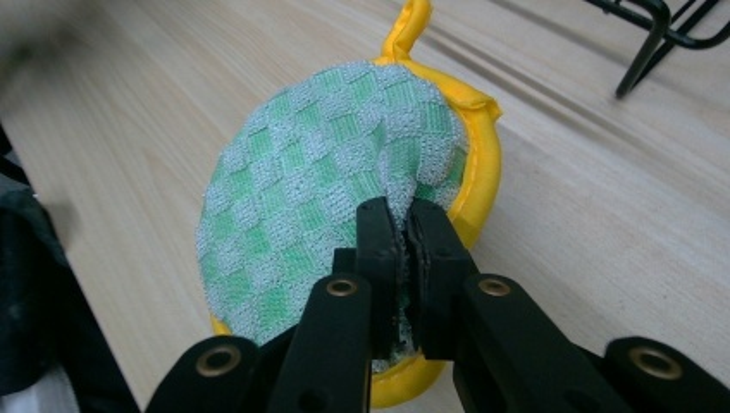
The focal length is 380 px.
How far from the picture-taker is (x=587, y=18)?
0.544 feet

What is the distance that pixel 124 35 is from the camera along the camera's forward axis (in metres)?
0.256

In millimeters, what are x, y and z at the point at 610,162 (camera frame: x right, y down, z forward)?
(94, -17, 142)

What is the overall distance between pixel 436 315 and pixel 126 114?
23.4cm

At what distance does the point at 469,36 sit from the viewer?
0.179 metres

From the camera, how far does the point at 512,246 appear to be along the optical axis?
0.464 feet

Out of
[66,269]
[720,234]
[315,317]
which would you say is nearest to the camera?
[315,317]

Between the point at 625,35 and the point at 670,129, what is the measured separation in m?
0.048

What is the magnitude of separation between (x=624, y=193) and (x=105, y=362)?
0.284 meters

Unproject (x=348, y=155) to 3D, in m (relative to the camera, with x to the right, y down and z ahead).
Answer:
(-0.004, -0.014, 0.107)

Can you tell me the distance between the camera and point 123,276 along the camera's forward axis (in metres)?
0.186

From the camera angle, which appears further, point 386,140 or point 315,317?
point 386,140

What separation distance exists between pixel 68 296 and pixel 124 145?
95 mm

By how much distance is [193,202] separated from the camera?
0.190 m

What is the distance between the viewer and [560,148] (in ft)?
0.490

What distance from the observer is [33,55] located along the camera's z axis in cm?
27.8

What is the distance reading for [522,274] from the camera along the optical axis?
5.40 inches

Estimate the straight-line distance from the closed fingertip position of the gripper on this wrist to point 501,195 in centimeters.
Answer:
6.0

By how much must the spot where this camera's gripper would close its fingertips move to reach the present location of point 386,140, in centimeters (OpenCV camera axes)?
(-0.3, -2.4, -1.3)

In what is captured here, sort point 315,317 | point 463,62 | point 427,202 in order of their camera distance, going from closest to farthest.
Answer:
point 315,317 < point 427,202 < point 463,62

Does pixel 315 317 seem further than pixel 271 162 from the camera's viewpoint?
No

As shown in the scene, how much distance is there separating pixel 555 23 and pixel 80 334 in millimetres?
310

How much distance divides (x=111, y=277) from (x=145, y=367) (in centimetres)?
5.2

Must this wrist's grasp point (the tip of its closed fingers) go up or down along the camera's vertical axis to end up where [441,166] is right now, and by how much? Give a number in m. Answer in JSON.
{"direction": "up", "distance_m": 0.017}

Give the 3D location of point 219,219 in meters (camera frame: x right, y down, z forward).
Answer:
(-0.050, 0.005, 0.130)

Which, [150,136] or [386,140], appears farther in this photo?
[150,136]

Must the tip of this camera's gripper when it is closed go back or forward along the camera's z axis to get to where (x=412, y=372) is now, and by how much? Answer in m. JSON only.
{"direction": "back", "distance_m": 0.026}
